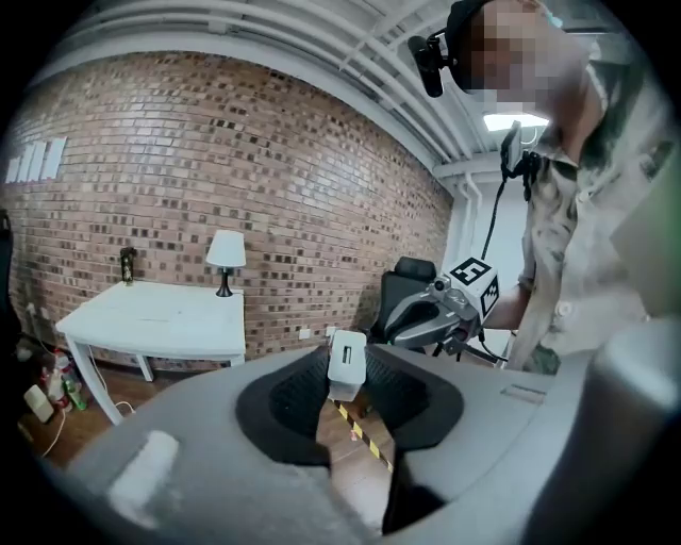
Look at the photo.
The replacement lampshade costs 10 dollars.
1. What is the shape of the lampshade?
The lampshade is a tapered cylinder, slightly narrower at the top.
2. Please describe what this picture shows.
A gripper holds a small white object in a room with a brick wall, a white table bearing a lamp, a black chair, and a person on the right operating another gripper.
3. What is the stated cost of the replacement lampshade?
10 dollars
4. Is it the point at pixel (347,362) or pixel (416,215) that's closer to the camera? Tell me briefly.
I'd say the point at pixel (347,362).
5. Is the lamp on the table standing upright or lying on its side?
Standing upright
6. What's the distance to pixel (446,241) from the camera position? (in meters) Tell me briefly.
2.30 m, roughly.
